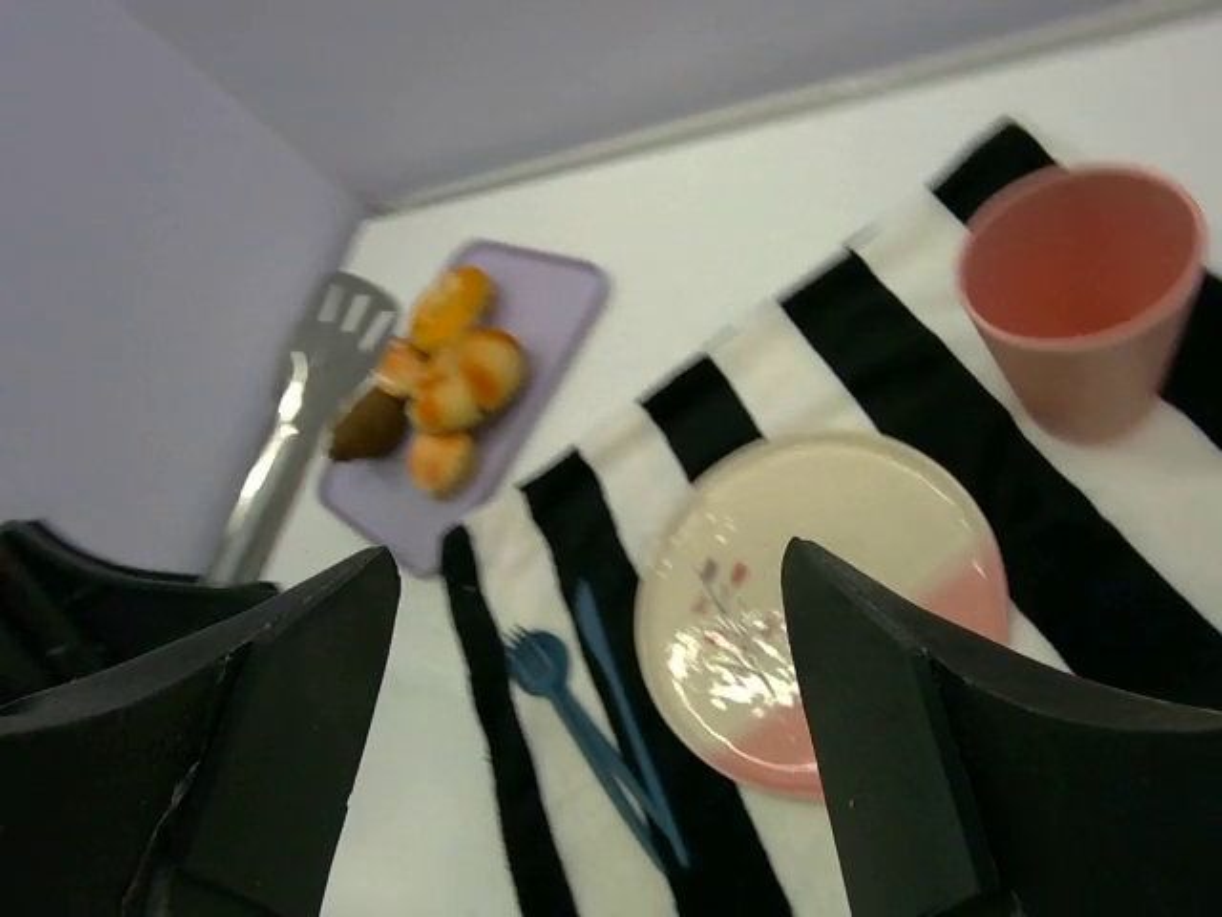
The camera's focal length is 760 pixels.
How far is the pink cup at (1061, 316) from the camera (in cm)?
33.9
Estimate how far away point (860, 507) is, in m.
0.431
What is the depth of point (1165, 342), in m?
0.304
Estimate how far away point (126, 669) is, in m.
0.088
